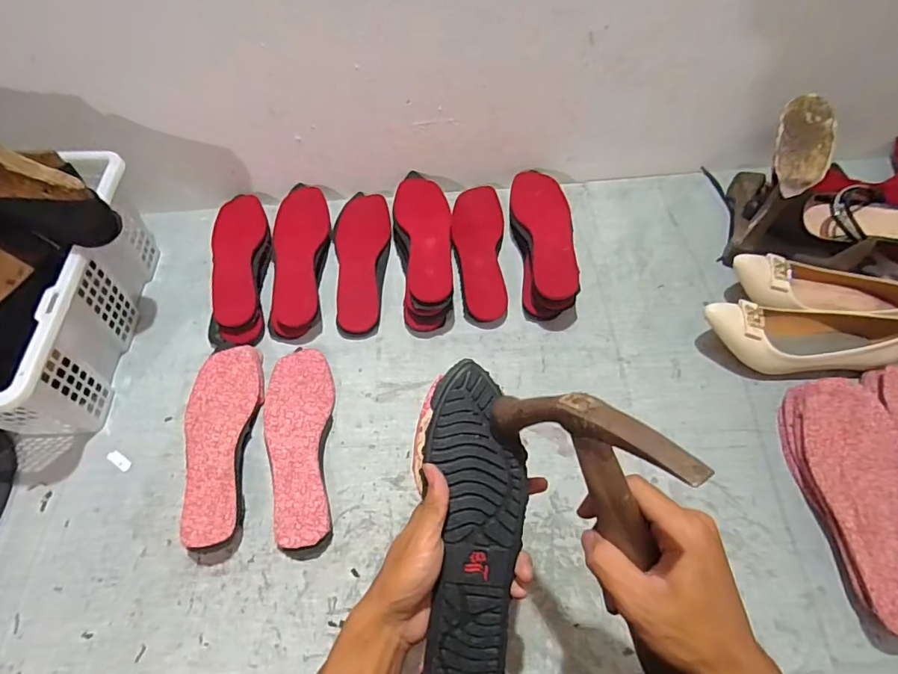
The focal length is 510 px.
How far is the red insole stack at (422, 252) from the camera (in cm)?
73.1
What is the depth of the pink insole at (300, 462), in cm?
61.7
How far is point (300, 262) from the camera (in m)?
0.71
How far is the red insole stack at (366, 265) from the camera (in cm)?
74.8
